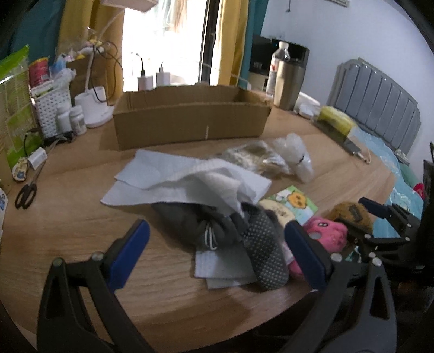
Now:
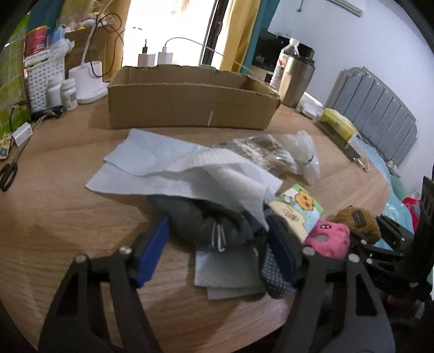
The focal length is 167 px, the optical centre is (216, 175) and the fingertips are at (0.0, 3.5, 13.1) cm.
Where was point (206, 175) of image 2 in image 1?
[198, 182]
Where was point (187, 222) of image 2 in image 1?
[185, 225]
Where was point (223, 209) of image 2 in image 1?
[212, 212]
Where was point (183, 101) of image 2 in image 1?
[180, 121]
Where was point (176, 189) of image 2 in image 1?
[175, 196]
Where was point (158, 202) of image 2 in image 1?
[160, 209]
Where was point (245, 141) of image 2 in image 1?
[237, 150]
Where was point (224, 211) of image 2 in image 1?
[213, 214]
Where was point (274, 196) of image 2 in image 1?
[258, 193]
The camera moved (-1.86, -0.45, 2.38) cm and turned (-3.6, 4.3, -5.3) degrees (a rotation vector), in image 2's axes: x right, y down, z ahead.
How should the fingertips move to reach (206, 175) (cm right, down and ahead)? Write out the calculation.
Same point in image 1: (198, 182)
Lens distortion: small
Without the rotation = (198, 182) rotated by (3.6, -4.3, 5.3) degrees = (185, 169)
Parallax in x = 185 - 206 = -21 px
Pixels from centre = 185 - 216 = -31 px
Depth = (focal length * move right - pixels from centre * move ahead) / parallax = (167 * (-1.86) - (-31) * 2.38) / (-21) = (-310.62 - (-73.78)) / (-21) = -236.84 / (-21) = 11.3 cm
Right of the camera = (x - centre x) * depth / focal length = (206 - 216) * 11.3 / 167 = -0.7 cm
Down from the camera = (y - centre y) * depth / focal length = (175 - 175) * 11.3 / 167 = 0.0 cm
From the fingertips = (right, down, depth) - fingertips = (-0.7, 0.0, 11.3) - (0.0, 3.5, 13.1) = (-0.7, -3.5, -1.8) cm
Is that point where the fingertips would close? no
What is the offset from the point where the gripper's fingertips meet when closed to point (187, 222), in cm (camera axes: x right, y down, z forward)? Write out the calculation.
Same point in image 1: (185, 225)
Lens distortion: small
Without the rotation = (185, 225) rotated by (3.6, -4.3, 5.3) degrees = (168, 211)
Parallax in x = 168 - 187 = -19 px
Pixels from centre = 168 - 216 = -48 px
Depth = (focal length * move right - pixels from centre * move ahead) / parallax = (167 * (-1.86) - (-48) * 2.38) / (-19) = (-310.62 - (-114.24)) / (-19) = -196.38 / (-19) = 10.3 cm
Right of the camera = (x - centre x) * depth / focal length = (187 - 216) * 10.3 / 167 = -1.8 cm
Down from the camera = (y - centre y) * depth / focal length = (222 - 175) * 10.3 / 167 = 2.9 cm
From the fingertips = (right, down, depth) - fingertips = (-1.8, 2.9, 10.3) - (0.0, 3.5, 13.1) = (-1.8, -0.6, -2.8) cm
Is that point where the fingertips would close? maybe
